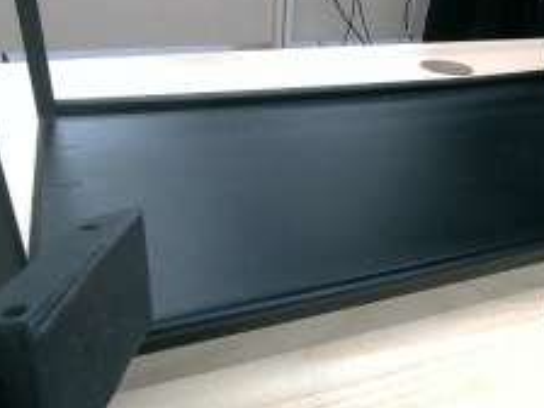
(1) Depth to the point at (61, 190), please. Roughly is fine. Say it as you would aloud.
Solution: twenty-one centimetres
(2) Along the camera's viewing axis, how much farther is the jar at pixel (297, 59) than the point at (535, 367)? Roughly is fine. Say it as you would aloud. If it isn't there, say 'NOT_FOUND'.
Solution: NOT_FOUND
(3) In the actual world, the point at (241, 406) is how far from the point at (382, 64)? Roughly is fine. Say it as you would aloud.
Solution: thirty-three centimetres
